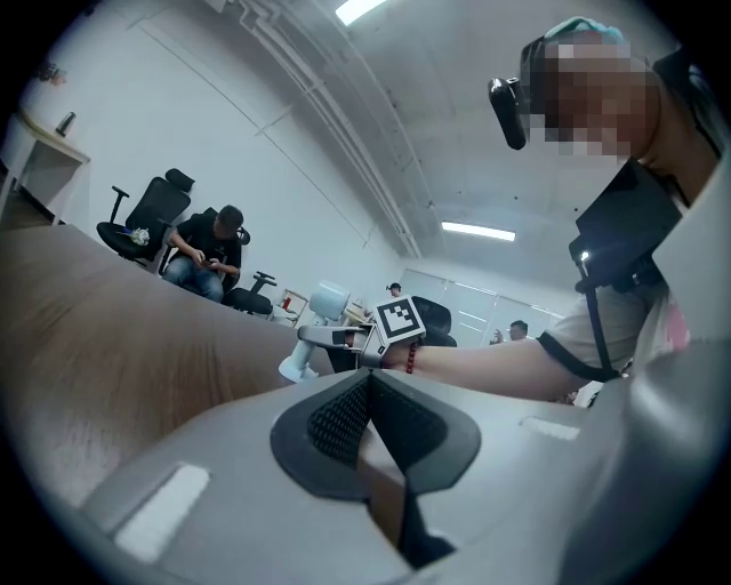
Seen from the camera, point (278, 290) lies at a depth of 2.291 m.
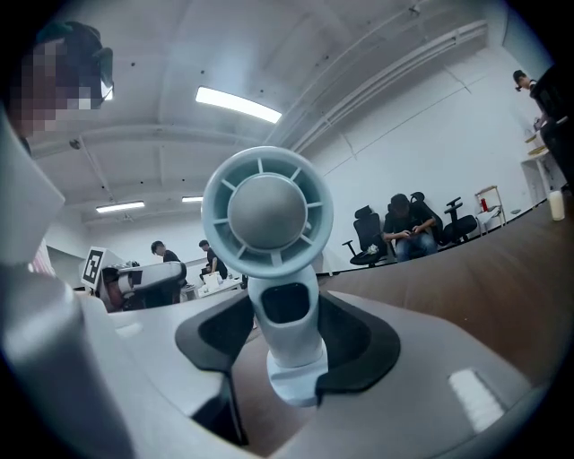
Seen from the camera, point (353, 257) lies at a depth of 2.078 m.
